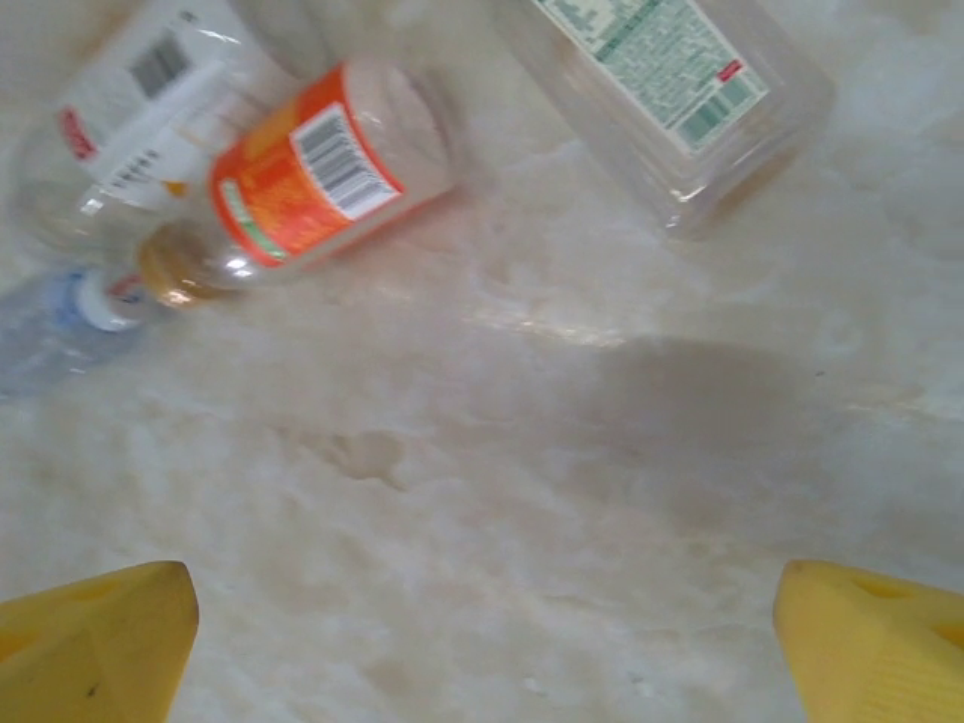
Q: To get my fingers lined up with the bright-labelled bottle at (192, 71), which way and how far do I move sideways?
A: 0.110 m left, approximately.
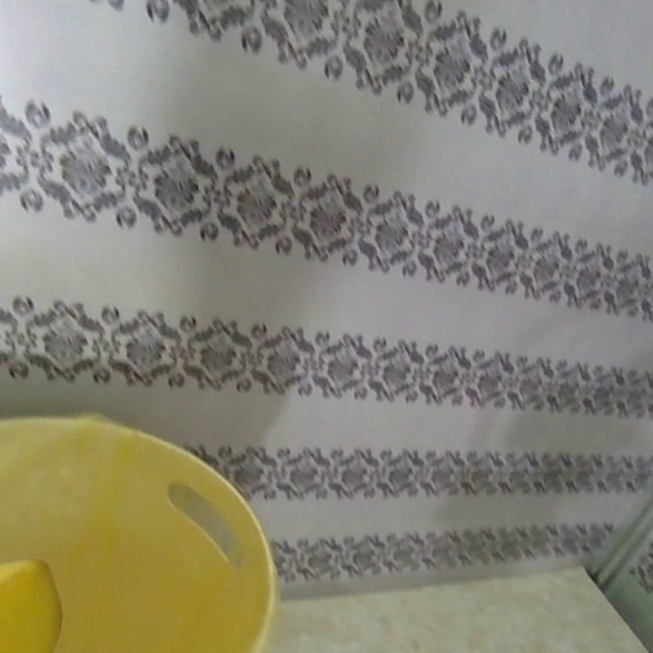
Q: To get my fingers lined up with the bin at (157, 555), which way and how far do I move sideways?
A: 0.164 m left, approximately.
